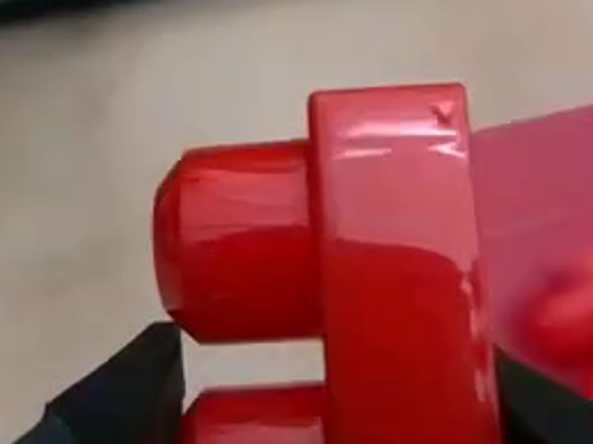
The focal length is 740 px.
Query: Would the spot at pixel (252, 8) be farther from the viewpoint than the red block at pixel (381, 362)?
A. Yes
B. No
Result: A
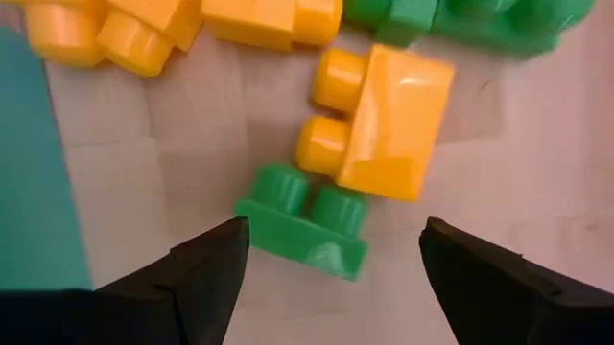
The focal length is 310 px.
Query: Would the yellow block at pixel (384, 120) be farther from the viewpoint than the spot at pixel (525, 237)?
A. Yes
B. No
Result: B
